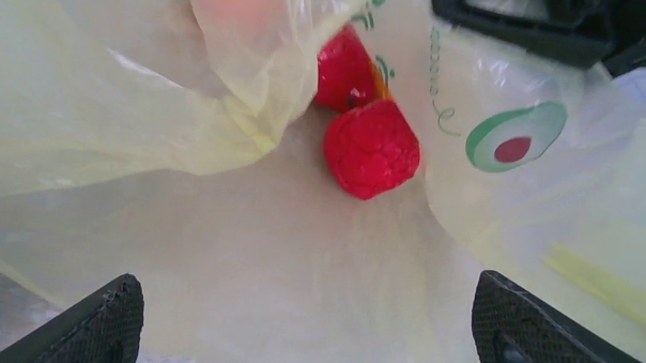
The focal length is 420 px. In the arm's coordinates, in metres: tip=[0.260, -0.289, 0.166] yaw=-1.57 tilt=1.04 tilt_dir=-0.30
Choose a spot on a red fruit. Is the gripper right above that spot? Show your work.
Red fruit: pixel (371, 148)
Where the gripper would land: (170, 338)
Offset right in the picture ≈ 0.102 m
Offset up in the picture ≈ 0.115 m
Picture right, in the arm's axes = (cos(yaw), sin(yaw)) = (cos(-1.57), sin(-1.57)) = (0.001, -1.000)
Picture up, in the arm's axes = (-sin(yaw), cos(yaw)) = (1.000, 0.001)
Move = offset right × picture right + offset up × picture up = 0.102 × (0.001, -1.000) + 0.115 × (1.000, 0.001) = (0.115, -0.102) m
Target = tip + move = (0.260, -0.289) + (0.115, -0.102) = (0.375, -0.391) m
Distance to move = √(0.115² + (-0.102)²) = 0.154 m
Lined up (within 0.02 m)? 0.154 ≥ 0.02, so no
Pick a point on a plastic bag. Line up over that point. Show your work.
Plastic bag: pixel (295, 282)
Where the gripper would land: (170, 338)
Offset right in the picture ≈ 0.072 m
Offset up in the picture ≈ 0.036 m
Picture right, in the arm's axes = (cos(yaw), sin(yaw)) = (cos(-1.57), sin(-1.57)) = (0.001, -1.000)
Picture up, in the arm's axes = (-sin(yaw), cos(yaw)) = (1.000, 0.001)
Move = offset right × picture right + offset up × picture up = 0.072 × (0.001, -1.000) + 0.036 × (1.000, 0.001) = (0.036, -0.072) m
Target = tip + move = (0.260, -0.289) + (0.036, -0.072) = (0.296, -0.361) m
Distance to move = √(0.036² + (-0.072)²) = 0.080 m
Lined up before the move (within 0.02 m)? 0.080 ≥ 0.02, so no
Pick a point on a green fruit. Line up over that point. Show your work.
Green fruit: pixel (525, 135)
Where the gripper would land: (170, 338)
Offset right in the picture ≈ 0.134 m
Offset up in the picture ≈ 0.089 m
Picture right, in the arm's axes = (cos(yaw), sin(yaw)) = (cos(-1.57), sin(-1.57)) = (0.001, -1.000)
Picture up, in the arm's axes = (-sin(yaw), cos(yaw)) = (1.000, 0.001)
Move = offset right × picture right + offset up × picture up = 0.134 × (0.001, -1.000) + 0.089 × (1.000, 0.001) = (0.089, -0.134) m
Target = tip + move = (0.260, -0.289) + (0.089, -0.134) = (0.349, -0.423) m
Distance to move = √(0.089² + (-0.134)²) = 0.161 m
Lined up before the move (within 0.02 m)? 0.161 ≥ 0.02, so no
